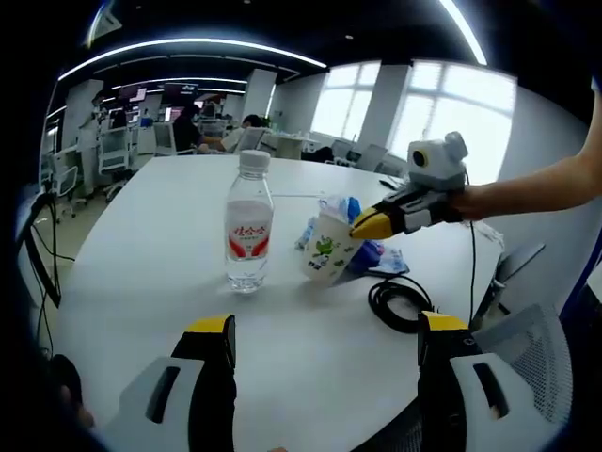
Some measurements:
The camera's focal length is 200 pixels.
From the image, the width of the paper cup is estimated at 0.060 m.
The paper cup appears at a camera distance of 0.249 m.
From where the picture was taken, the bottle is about 0.191 m away.
